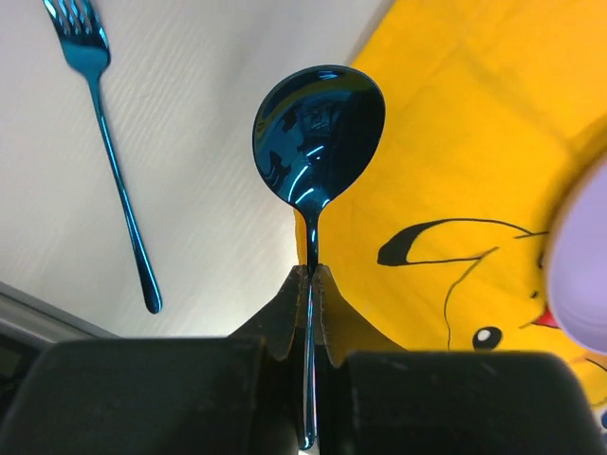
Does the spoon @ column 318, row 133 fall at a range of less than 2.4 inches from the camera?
No

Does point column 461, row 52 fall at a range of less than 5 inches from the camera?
No

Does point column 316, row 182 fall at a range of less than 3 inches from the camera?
No

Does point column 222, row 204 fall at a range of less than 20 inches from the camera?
Yes

